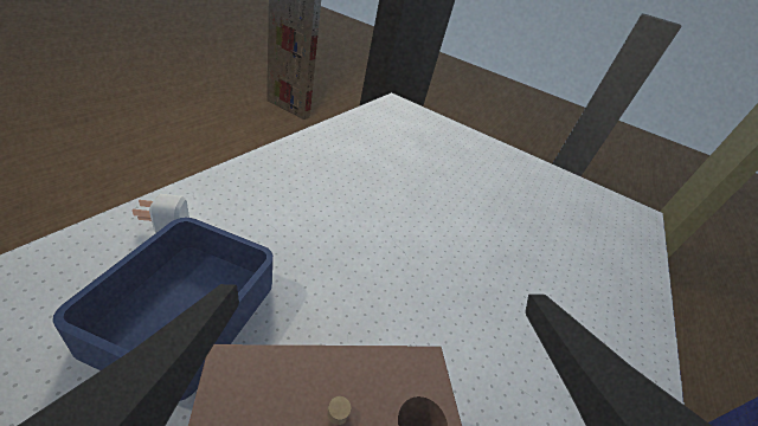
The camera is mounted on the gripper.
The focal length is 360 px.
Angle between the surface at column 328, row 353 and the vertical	90 deg
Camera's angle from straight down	52 deg
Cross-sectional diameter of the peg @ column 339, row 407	10 mm
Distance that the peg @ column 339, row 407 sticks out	6 mm
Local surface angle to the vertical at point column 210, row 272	90 deg
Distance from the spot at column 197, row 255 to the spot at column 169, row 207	45 mm
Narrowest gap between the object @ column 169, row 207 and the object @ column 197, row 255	11 mm
